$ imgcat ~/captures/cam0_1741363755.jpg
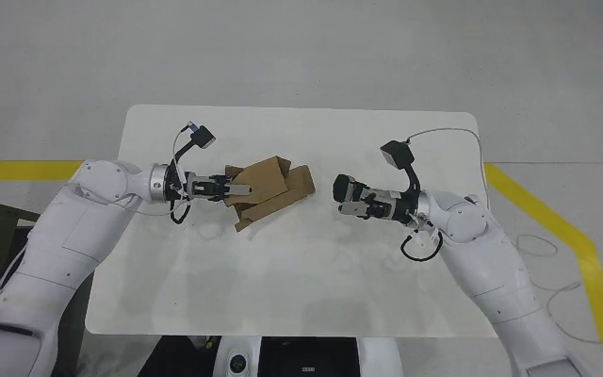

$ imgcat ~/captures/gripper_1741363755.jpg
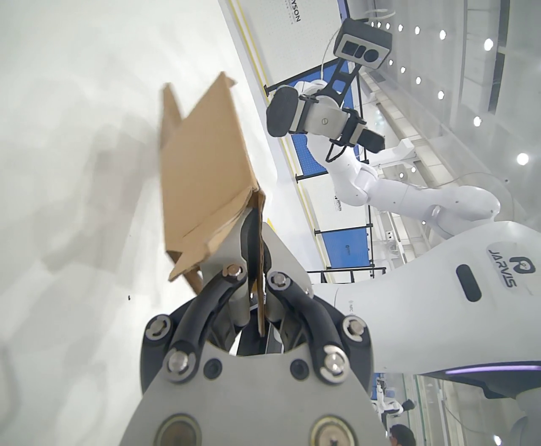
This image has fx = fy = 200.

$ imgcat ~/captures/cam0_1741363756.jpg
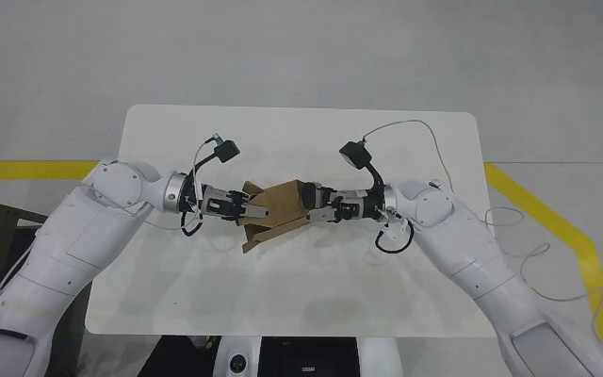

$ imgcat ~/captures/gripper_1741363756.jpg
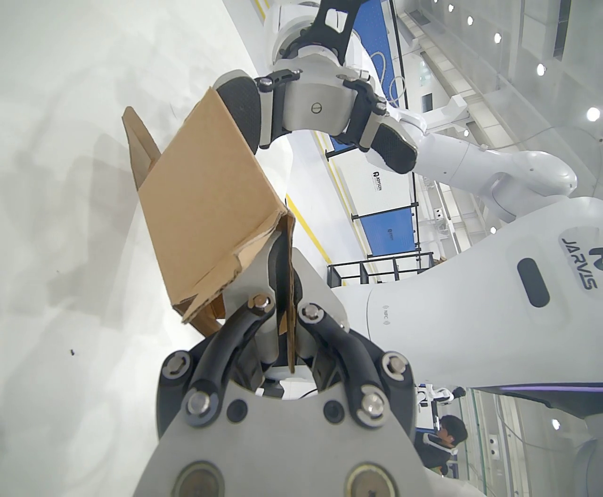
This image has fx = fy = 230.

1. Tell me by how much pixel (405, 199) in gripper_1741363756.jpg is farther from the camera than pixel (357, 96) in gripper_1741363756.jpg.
About 3393 mm
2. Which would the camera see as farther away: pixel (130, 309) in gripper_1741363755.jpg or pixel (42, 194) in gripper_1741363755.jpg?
Pixel (130, 309) in gripper_1741363755.jpg
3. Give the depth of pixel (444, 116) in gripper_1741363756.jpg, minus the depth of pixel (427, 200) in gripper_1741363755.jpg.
4210 mm
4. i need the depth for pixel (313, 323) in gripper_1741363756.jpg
About 84 mm
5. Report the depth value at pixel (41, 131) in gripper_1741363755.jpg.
About 149 mm
